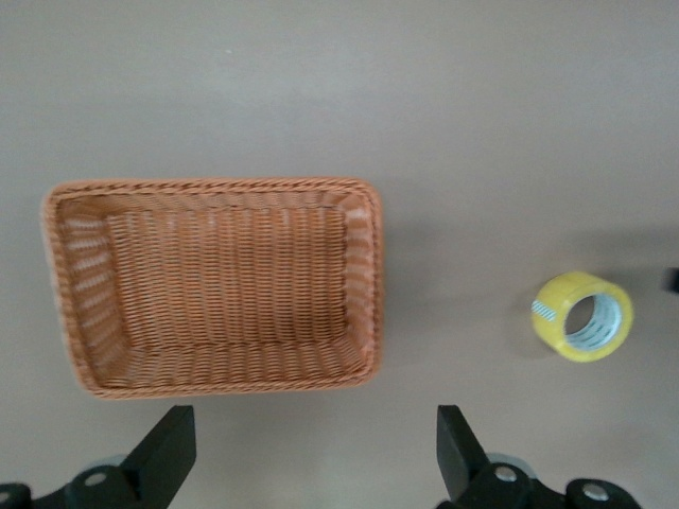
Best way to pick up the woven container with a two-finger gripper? pinch one side wall at the rim
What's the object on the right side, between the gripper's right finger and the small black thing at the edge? a roll of yellow tape
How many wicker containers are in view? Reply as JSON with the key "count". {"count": 1}
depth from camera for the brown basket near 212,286 50.0 cm.
